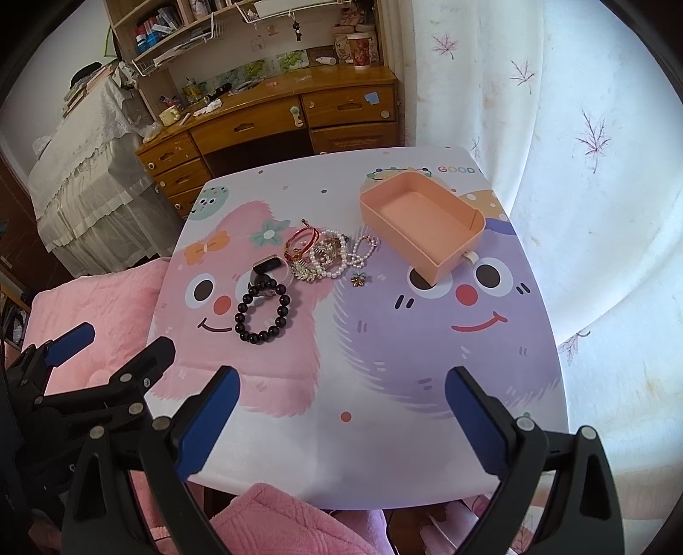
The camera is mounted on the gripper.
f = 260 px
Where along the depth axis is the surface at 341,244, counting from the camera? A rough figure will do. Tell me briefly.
The depth is 15 in.
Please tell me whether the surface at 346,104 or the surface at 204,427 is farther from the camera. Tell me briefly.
Probably the surface at 346,104.
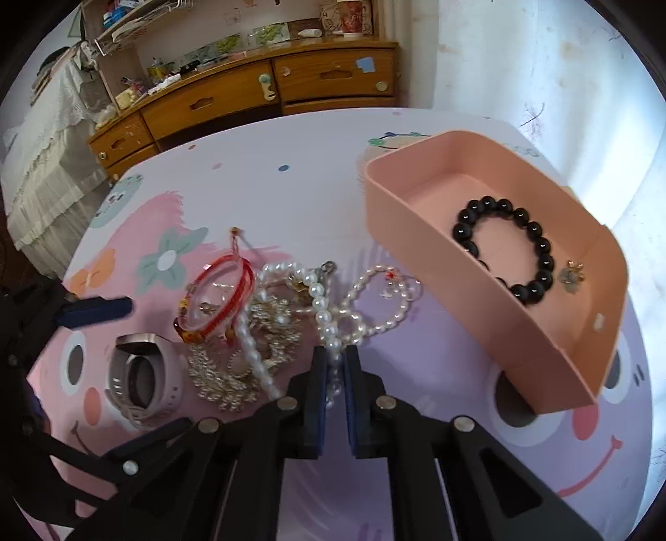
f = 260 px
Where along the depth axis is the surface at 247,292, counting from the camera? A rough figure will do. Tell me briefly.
The depth is 5 in.
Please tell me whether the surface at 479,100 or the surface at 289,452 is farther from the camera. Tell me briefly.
Probably the surface at 479,100.
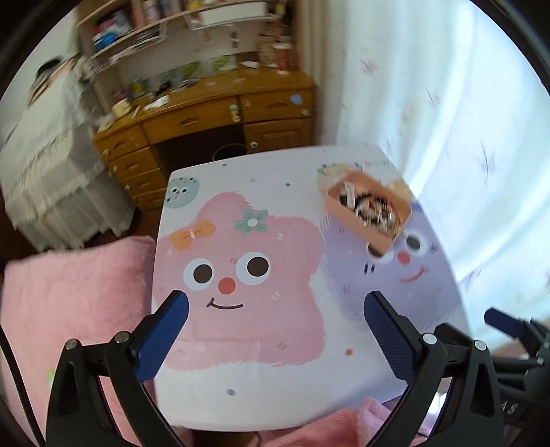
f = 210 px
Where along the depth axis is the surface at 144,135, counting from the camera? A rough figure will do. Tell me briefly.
The depth is 33 in.
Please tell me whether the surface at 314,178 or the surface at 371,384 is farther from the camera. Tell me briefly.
Probably the surface at 314,178.
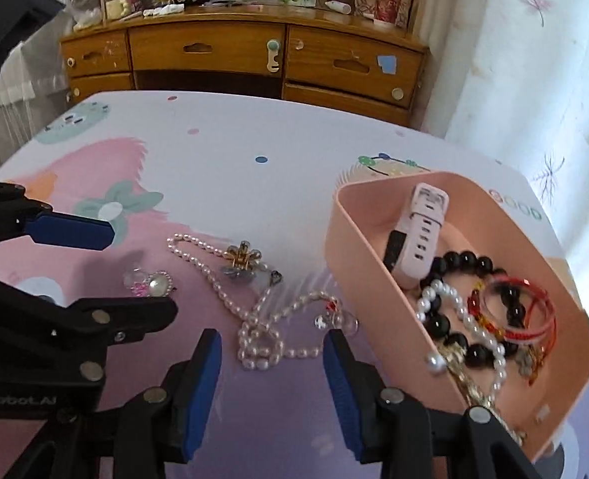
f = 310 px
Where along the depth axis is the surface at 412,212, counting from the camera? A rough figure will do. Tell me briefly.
The depth is 6 in.
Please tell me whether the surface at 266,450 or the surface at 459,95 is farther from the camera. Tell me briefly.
Probably the surface at 459,95.
